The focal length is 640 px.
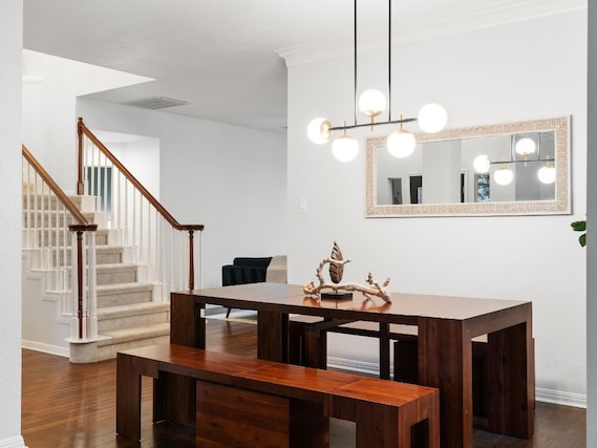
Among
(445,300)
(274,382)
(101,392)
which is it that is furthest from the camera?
(101,392)

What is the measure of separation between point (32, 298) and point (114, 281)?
35.2 inches

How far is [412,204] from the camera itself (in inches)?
187

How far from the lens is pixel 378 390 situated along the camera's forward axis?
2.66 m

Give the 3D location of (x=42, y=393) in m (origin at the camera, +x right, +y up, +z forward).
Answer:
(-1.77, -1.17, 4.37)

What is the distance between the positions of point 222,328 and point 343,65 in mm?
3453

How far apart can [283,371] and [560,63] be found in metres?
2.68

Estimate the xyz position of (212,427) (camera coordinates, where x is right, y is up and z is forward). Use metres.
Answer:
(-0.42, -1.00, 3.11)

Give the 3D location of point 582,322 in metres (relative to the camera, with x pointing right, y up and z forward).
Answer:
(1.78, -0.62, 4.02)

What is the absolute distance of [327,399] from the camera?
8.64ft

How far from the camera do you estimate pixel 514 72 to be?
14.0 feet

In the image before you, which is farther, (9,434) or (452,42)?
(452,42)

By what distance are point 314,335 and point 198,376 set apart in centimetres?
97

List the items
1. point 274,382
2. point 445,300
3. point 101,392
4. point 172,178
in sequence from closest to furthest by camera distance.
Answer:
point 274,382, point 445,300, point 101,392, point 172,178

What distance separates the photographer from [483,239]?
4434 millimetres

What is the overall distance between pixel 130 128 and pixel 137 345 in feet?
10.0

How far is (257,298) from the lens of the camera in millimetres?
3545

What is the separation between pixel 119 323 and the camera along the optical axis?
19.7ft

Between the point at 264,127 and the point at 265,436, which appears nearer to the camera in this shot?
the point at 265,436

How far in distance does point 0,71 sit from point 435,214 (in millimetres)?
2975

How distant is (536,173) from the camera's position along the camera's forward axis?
13.8ft

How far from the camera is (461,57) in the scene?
4.50 m
